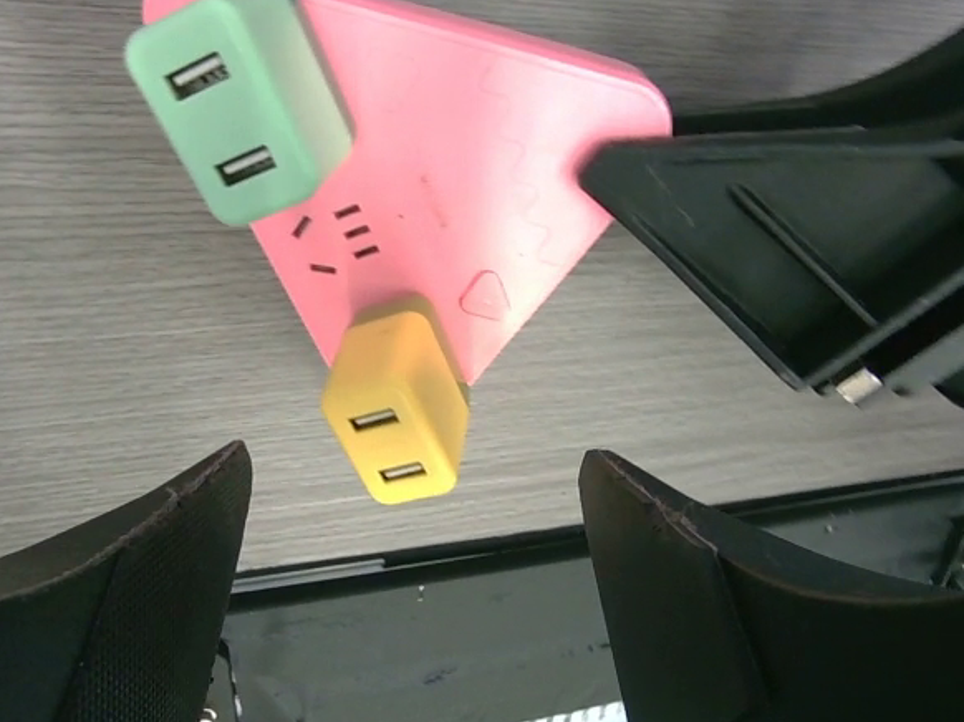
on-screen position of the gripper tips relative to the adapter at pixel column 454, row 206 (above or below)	Below
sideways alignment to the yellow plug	Left: 6 mm
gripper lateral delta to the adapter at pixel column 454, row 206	Right: 9 mm
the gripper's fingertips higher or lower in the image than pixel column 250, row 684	Higher
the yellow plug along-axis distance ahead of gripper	14 mm
